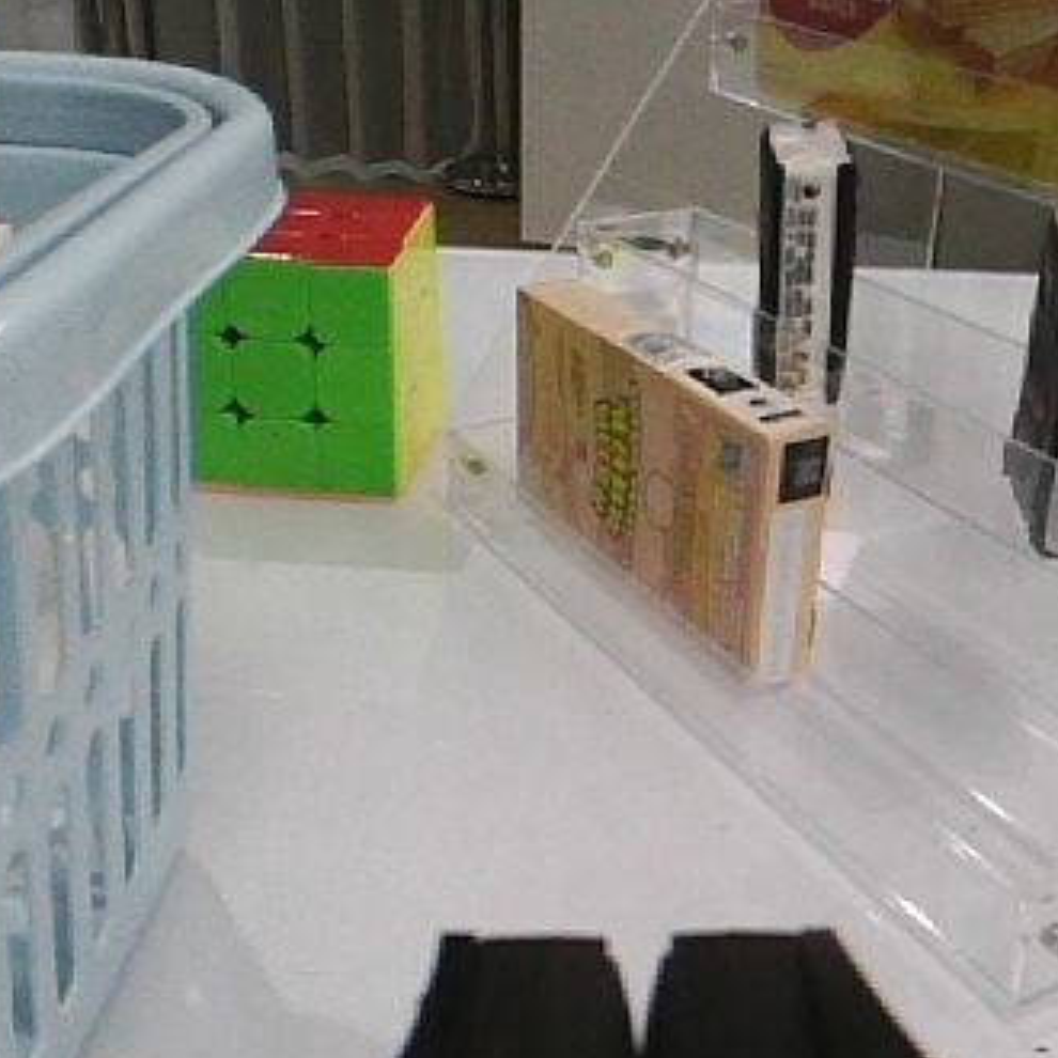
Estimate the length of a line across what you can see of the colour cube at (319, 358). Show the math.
Real span ~ 12.0 cm
Opposite edges: (319, 190), (319, 495)
Span in the image = 495 - 190 = 305 px
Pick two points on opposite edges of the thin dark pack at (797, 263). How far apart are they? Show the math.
Real span ~ 2.8 cm
Opposite edges: (757, 262), (853, 265)
Span in the image = sqrt((853 - 757)**2 + (265 - 262)**2) = 96 px
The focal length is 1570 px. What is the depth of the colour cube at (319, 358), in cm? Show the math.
Depth = focal length * real span / span in the image = 1570 * 12.0 / 305 = 61.8 cm
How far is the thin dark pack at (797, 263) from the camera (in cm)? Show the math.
Depth = focal length * real span / span in the image = 1570 * 2.8 / 96 = 45.8 cm
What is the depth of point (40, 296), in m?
0.214
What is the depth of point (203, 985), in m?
0.364
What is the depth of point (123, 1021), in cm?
35.2
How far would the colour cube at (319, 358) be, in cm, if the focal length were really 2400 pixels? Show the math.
Depth = focal length * real span / span in the image = 2400 * 12.0 / 305 = 94.4 cm
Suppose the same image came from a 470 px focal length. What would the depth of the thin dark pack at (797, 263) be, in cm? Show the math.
Depth = focal length * real span / span in the image = 470 * 2.8 / 96 = 13.7 cm
